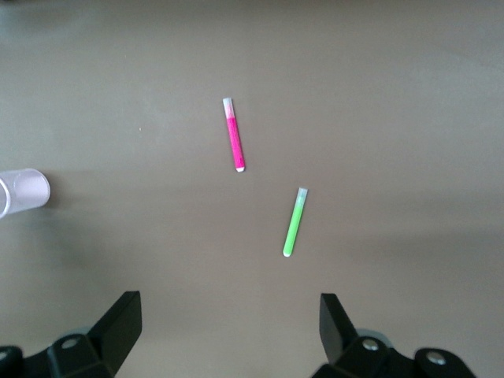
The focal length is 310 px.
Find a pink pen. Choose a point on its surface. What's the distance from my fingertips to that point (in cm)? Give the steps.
Where the fingertips would meet: pixel (233, 301), depth ≈ 16.4 cm
Pink pen: pixel (228, 102), depth ≈ 54.7 cm
Ahead = object depth − fingertip depth = 54.7 − 16.4 = 38.3 cm
Right of the fingertips ≈ -3.5 cm
Down from the fingertips ≈ -21.7 cm
Distance = √(ahead² + right² + down²) = √(38.3² + (-3.5)² + (-21.7)²) = 44.2 cm
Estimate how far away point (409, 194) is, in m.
0.53
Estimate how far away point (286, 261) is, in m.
0.58
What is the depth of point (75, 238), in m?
0.64
